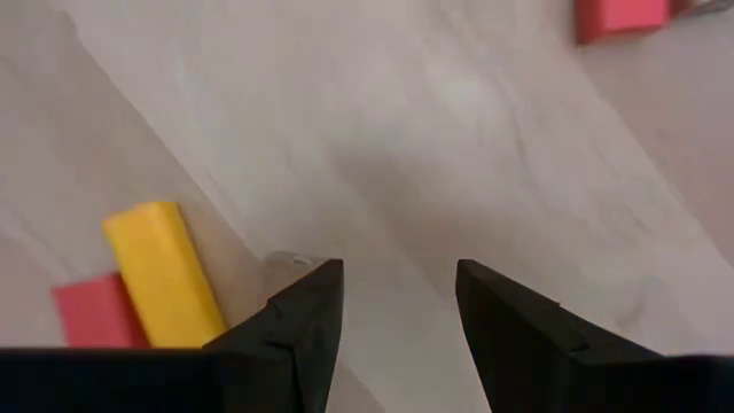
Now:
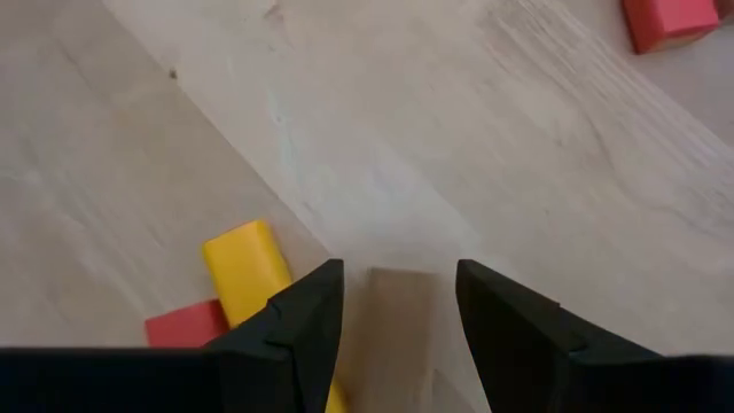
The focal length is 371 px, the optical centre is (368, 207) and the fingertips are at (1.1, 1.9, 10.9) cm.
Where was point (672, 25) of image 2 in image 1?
[615, 23]
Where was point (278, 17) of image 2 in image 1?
out of view
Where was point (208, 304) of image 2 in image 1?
[111, 277]
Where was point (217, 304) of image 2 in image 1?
[119, 277]
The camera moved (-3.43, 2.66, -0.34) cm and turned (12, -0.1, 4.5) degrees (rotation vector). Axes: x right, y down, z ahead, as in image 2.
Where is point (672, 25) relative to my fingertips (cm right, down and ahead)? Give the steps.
In image 1: (615, 23)
Lens distortion: small
With the camera's turn undone = (615, 23) rotated by (-12, 0.1, -4.5) degrees = (585, 95)
Shift in x = 585 - 672 = -87 px
Pixels from centre = 585 - 368 = 217 px
Depth = (focal length * move right - pixels from centre * move ahead) / shift = (371 * (-3.43) - 217 * (-0.34)) / (-87) = (-1272.53 - (-73.78)) / (-87) = -1198.75 / (-87) = 13.8 cm
Right of the camera ~ 11.5 cm
Down from the camera ~ -6.9 cm
From the fingertips = (right, down, depth) - fingertips = (11.5, -6.9, 13.8) - (1.1, 1.9, 10.9) = (10.4, -8.8, 2.9) cm
Is that point where the fingertips would close? no
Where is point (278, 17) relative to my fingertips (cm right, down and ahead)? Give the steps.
In image 1: out of view, so can't triangulate
Estimated depth ~ 15.9 cm
Right of the camera = (x - centre x) * depth / focal length = (278 - 368) * 15.9 / 371 = -3.9 cm
Down from the camera = (y - centre y) * depth / focal length = (17 - 207) * 15.9 / 371 = -8.1 cm
From the fingertips = (right, down, depth) - fingertips = (-3.9, -8.1, 15.9) - (1.1, 1.9, 10.9) = (-5.0, -10.0, 5.0) cm
Is that point where the fingertips would close? no
